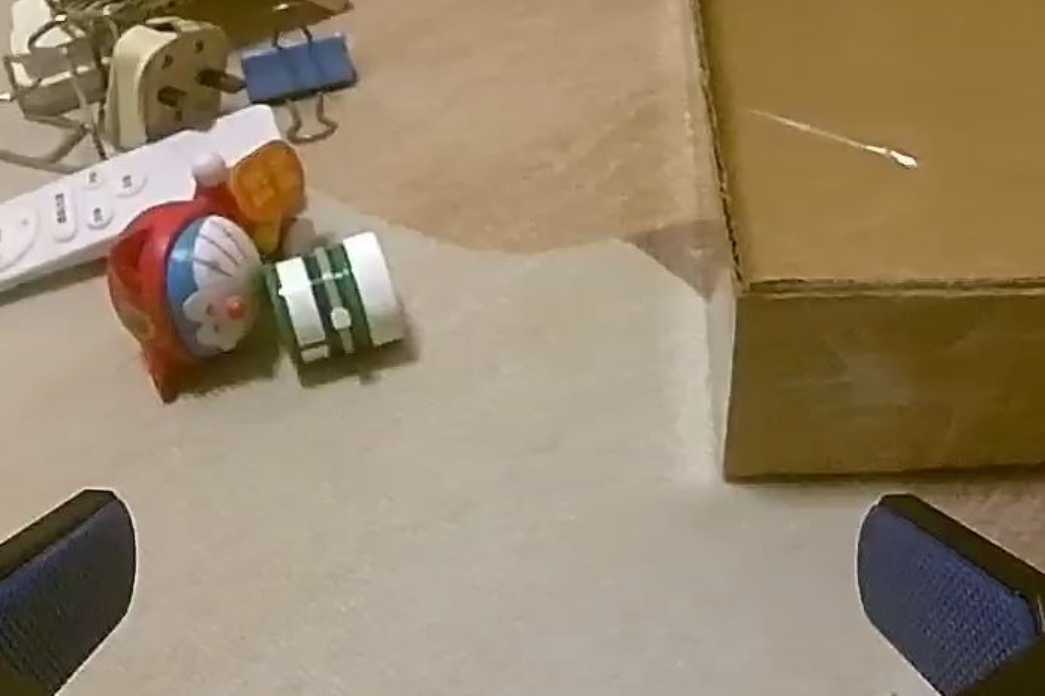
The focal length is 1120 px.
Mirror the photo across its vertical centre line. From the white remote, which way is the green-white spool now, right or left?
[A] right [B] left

B

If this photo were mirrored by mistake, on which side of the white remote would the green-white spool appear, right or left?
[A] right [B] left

B

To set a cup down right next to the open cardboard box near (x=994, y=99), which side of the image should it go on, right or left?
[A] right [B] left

A

